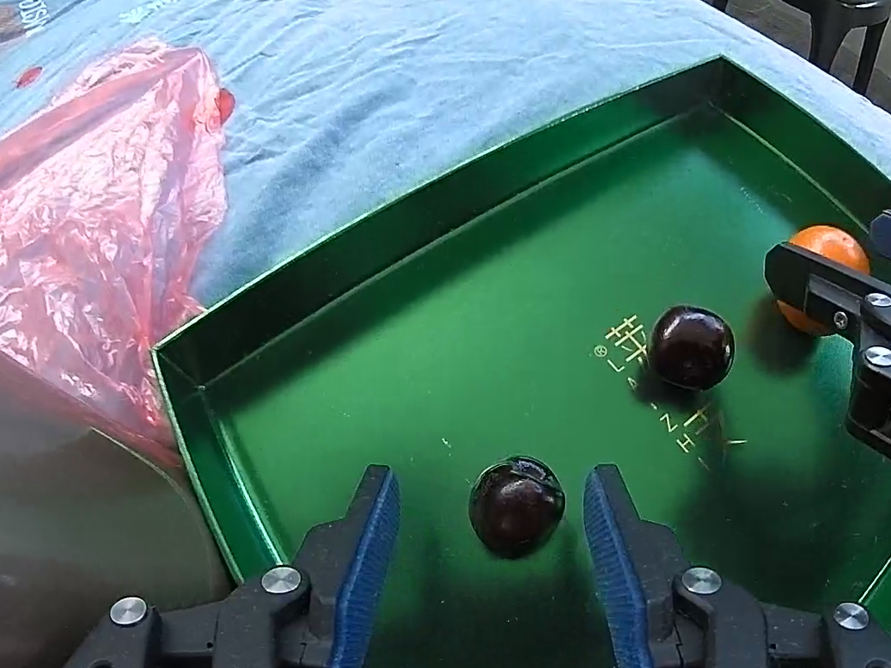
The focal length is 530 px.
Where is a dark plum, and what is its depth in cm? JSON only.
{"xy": [516, 517], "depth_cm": 13.6}
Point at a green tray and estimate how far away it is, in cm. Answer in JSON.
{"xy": [399, 246], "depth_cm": 20.0}
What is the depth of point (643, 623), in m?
0.07
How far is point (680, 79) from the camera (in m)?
0.23
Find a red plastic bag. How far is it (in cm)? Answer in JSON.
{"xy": [55, 246], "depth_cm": 21.2}
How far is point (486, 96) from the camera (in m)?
0.26
